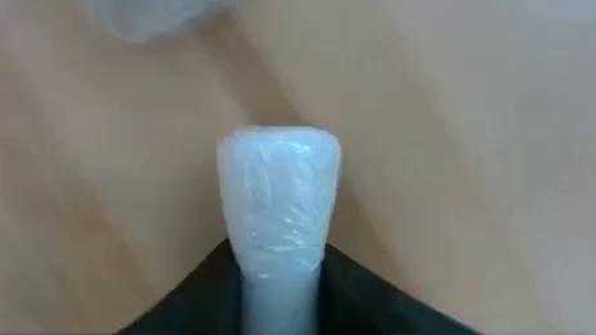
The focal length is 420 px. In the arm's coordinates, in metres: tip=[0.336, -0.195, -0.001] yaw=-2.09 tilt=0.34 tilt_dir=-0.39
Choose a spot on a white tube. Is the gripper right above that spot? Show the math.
White tube: at (278, 195)
Where the gripper would land: (278, 257)
Error right in the image ≈ 0.000 m
Error up in the image ≈ 0.017 m
Image right, in the arm's axes = (cos(yaw), sin(yaw)) = (cos(-2.09), sin(-2.09)) = (-0.496, -0.868)
Image up, in the arm's axes = (-sin(yaw), cos(yaw)) = (0.868, -0.496)
Move = error right × image right + error up × image up = 0.000 × (-0.496, -0.868) + 0.017 × (0.868, -0.496) = (0.015, -0.008) m
Goal = tip + move = (0.336, -0.195) + (0.015, -0.008) = (0.351, -0.203) m
Distance to move = √(0.015² + (-0.008)²) = 0.017 m
Lined up (within 0.02 m)? 0.017 < 0.02, so yes
